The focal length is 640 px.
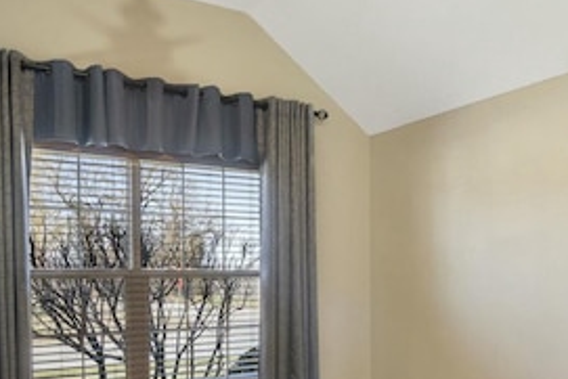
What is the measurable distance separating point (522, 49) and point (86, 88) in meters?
2.09

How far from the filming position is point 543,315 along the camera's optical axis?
3025mm

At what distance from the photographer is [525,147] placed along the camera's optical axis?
3224 millimetres

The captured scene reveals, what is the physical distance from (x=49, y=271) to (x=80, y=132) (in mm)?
697

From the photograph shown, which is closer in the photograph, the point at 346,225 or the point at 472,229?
the point at 472,229

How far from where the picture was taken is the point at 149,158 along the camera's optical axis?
3480 millimetres

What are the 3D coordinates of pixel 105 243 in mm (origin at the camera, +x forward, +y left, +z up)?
(3319, 926, -296)

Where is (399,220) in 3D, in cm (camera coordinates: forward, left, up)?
(394, -72, -21)

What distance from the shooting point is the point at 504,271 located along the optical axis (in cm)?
325

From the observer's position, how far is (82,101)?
3.24 m

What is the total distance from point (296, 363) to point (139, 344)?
90 cm

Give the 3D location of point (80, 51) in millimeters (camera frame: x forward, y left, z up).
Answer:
(3329, 1011, 666)

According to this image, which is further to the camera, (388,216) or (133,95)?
(388,216)

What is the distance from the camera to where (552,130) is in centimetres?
310

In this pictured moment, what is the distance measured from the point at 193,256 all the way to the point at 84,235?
0.61 metres

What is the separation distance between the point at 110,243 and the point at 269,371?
1.12 m

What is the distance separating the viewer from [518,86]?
128 inches

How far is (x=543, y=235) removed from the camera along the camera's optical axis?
10.1 ft

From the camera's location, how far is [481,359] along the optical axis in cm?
331

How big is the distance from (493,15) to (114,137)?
187cm

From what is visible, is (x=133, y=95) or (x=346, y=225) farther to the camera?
(x=346, y=225)
